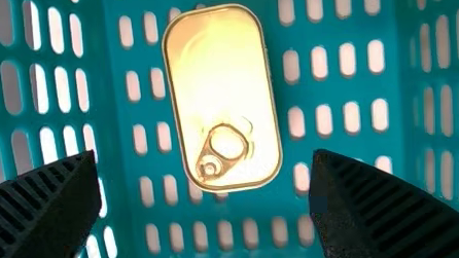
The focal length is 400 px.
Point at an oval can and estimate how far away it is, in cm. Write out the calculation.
Pixel: (223, 80)
Opposite edges: (206, 7), (239, 190)
Size in pixels = sqrt((239 - 206)**2 + (190 - 7)**2) = 186 px
Physical size ~ 10.4 cm
Depth = focal length * physical size / size in pixels = 400 * 10.4 / 186 = 22.4 cm
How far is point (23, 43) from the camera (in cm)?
20.5
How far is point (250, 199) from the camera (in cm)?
28.2
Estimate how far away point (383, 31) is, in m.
0.26
